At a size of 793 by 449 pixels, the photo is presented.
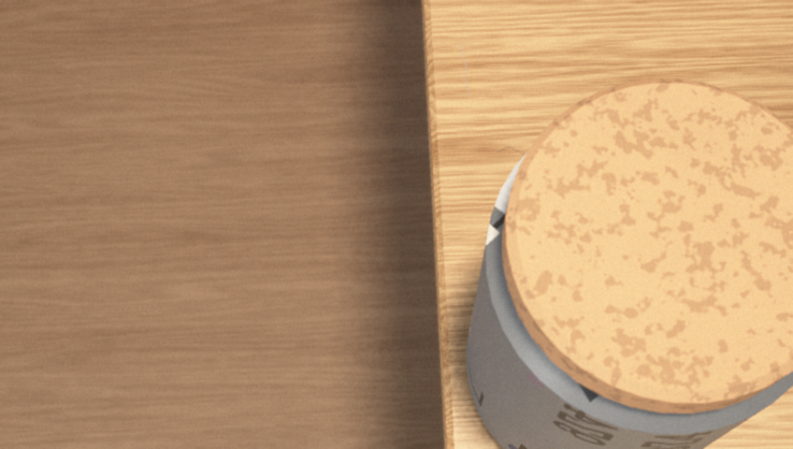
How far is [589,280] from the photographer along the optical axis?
0.232 metres

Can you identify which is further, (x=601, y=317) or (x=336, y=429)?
(x=336, y=429)

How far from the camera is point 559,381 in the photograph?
9.57 inches

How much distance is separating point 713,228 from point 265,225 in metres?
0.845

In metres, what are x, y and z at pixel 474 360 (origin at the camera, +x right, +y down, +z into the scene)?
(0.021, 0.037, 0.314)

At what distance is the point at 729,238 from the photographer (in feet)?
0.769

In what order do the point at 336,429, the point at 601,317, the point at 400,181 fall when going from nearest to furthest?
1. the point at 601,317
2. the point at 336,429
3. the point at 400,181

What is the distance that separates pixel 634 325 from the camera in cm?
22.9

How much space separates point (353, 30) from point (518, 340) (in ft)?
2.979

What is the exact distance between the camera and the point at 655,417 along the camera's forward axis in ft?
0.786

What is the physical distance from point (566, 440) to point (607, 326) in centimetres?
5.6

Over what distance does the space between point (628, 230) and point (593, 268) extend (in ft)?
0.037

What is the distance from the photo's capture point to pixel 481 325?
0.282 metres

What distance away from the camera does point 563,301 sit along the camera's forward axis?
230mm

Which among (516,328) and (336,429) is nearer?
(516,328)

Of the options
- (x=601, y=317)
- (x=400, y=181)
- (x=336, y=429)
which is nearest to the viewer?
(x=601, y=317)

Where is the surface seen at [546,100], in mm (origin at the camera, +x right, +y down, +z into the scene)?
(49, -41, 382)

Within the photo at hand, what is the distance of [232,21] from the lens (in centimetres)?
113.2

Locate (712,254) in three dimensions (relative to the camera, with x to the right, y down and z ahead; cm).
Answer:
(6.3, 0.6, 23.3)

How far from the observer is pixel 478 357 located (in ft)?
0.991

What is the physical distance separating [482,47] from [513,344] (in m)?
0.164

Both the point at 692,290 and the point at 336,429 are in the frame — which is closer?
the point at 692,290

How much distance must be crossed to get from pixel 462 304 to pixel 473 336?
0.053 meters
